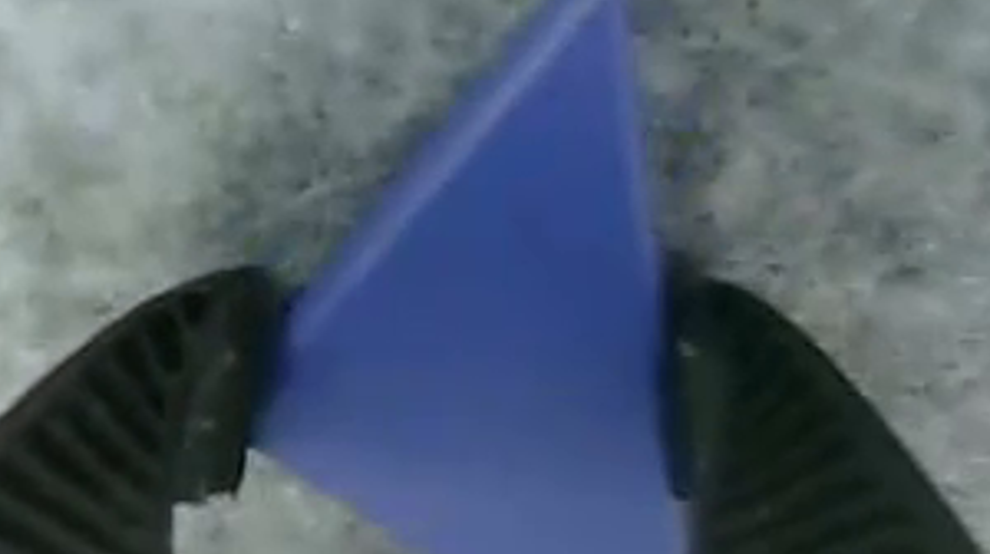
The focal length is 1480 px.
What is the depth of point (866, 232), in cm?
11.9
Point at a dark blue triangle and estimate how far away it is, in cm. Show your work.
Pixel: (513, 311)
Opposite edges: (278, 342), (663, 315)
Span in the image = √((663 − 278)² + (342 − 315)²) = 386 px
Physical span ≈ 2.9 cm
Distance from the camera = focal length × physical span ÷ span in the image = 1480 × 2.9 ÷ 386 = 11.1 cm
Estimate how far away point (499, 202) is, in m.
0.108
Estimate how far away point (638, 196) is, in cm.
10.9
